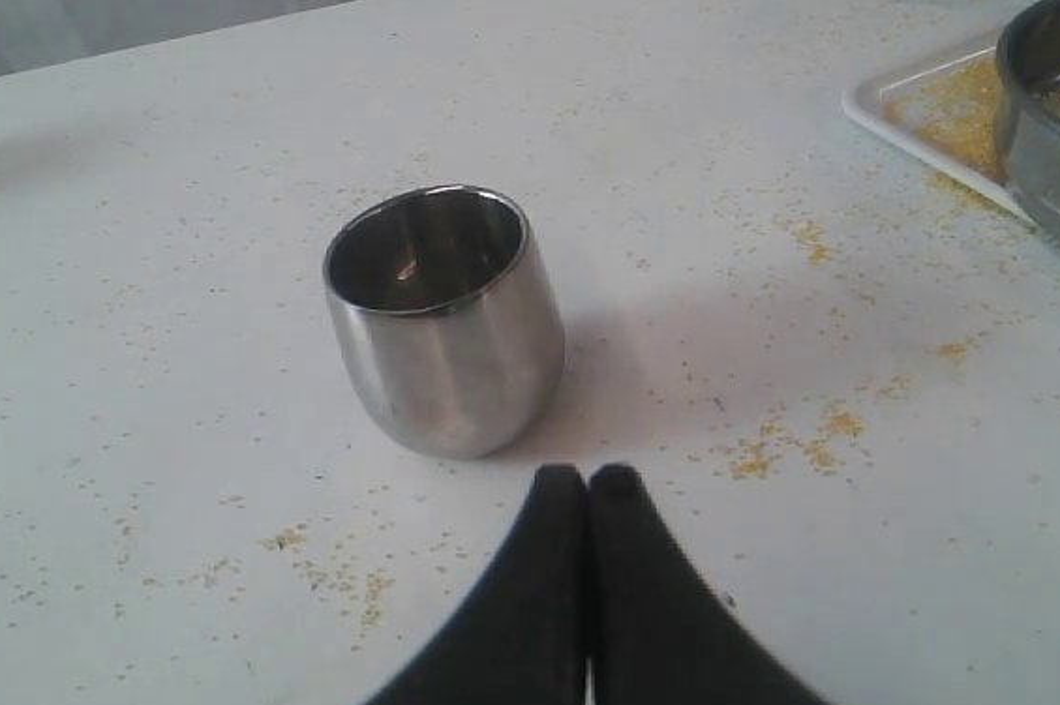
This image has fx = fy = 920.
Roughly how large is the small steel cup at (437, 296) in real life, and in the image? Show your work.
Physical size ~ 9.0 cm
Edges: (404, 196), (489, 450)
Size in the image = sqrt((489 - 404)**2 + (450 - 196)**2) = 268 px
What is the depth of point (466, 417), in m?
0.292
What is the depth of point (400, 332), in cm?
27.0
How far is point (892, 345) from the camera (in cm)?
33.4
